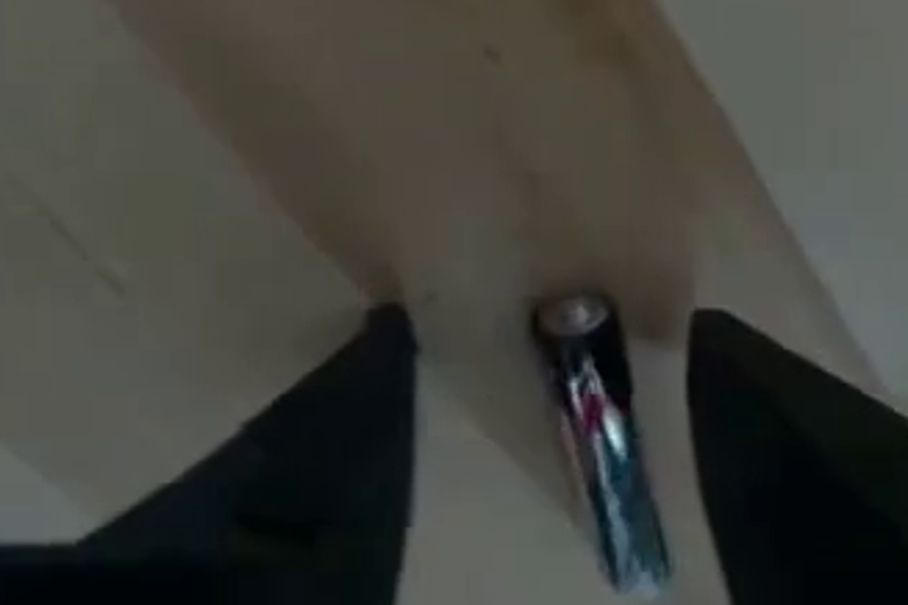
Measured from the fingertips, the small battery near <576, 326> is 0.5 cm away.
